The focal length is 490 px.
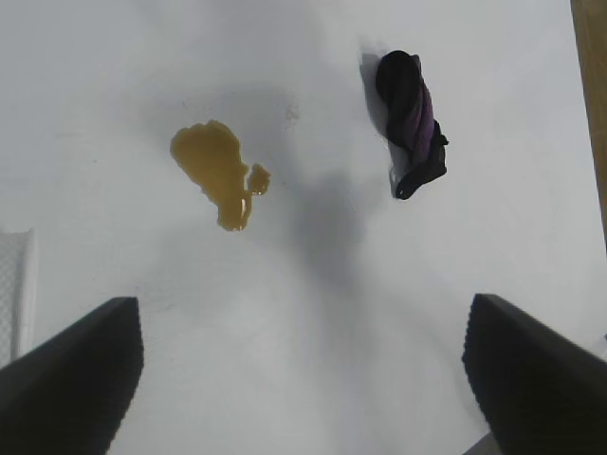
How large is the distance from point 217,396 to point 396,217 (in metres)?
0.207

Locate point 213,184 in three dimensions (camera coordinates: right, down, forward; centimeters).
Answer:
(-6.7, -2.1, 34.3)

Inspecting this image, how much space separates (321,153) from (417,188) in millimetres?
96

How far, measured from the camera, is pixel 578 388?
0.081 m

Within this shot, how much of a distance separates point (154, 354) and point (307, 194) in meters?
0.158

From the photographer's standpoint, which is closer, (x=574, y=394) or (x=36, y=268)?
(x=574, y=394)

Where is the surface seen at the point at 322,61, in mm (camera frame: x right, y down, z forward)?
(11, -121, 389)

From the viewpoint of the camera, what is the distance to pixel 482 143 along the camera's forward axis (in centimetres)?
49.2

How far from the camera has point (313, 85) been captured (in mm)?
385

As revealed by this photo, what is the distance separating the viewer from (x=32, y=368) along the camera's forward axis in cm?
8.5

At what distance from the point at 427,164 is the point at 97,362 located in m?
0.359

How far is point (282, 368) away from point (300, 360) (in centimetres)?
1.6

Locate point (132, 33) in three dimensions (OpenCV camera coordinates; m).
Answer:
(-0.113, -0.116, 0.316)

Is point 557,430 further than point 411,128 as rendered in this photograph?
No

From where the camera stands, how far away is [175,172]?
0.333 meters

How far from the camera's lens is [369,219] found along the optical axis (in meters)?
0.414

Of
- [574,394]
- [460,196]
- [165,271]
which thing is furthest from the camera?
[460,196]

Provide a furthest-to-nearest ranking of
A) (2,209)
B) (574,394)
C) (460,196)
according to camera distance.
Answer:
(460,196) > (2,209) > (574,394)

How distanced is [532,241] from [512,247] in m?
0.037

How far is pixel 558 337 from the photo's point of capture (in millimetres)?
98

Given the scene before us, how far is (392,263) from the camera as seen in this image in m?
0.428

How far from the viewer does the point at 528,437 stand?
9.7cm
